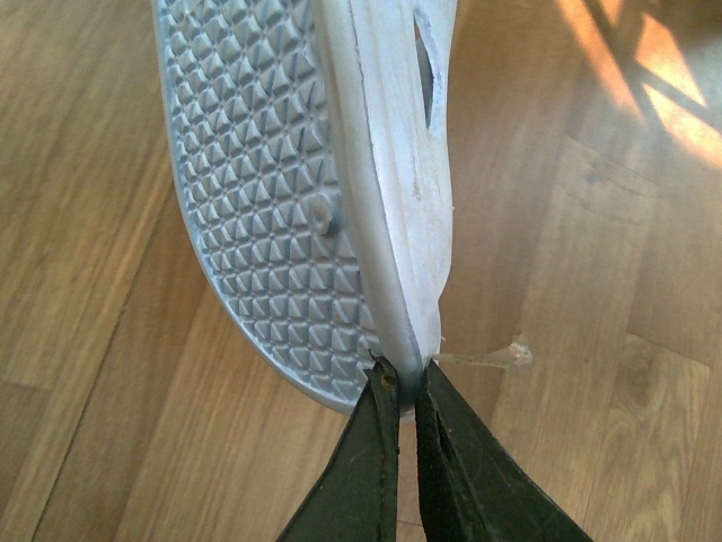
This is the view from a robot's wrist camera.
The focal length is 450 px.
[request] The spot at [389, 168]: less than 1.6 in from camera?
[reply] no
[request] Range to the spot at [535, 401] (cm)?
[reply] 32.1 cm
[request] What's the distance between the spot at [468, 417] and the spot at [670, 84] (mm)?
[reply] 447 mm
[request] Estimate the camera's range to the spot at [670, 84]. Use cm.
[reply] 39.1 cm
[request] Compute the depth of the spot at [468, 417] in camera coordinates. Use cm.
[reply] 7.8 cm
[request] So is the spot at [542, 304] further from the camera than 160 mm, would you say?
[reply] yes
